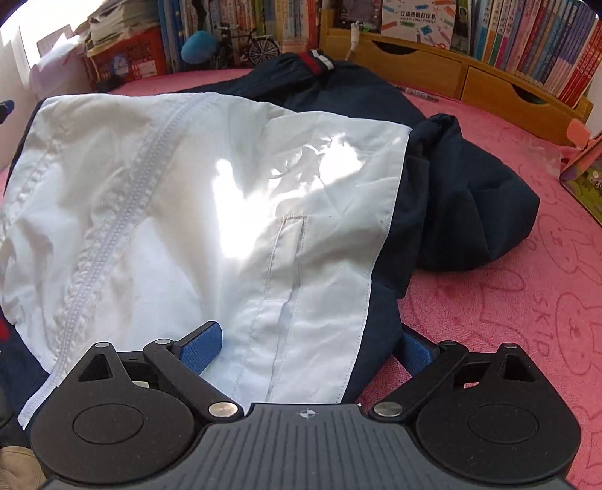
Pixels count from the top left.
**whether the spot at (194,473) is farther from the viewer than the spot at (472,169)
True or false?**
False.

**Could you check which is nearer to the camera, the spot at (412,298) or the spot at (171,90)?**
The spot at (412,298).

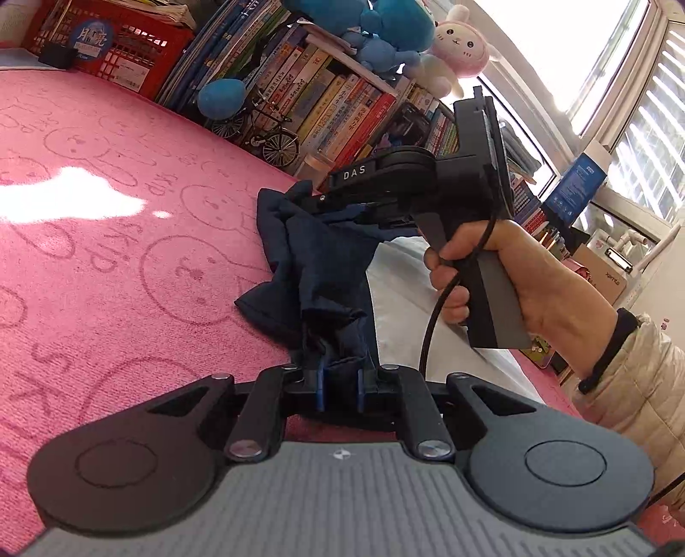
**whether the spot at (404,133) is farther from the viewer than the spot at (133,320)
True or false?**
True.

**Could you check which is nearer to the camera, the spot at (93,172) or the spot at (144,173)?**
The spot at (93,172).

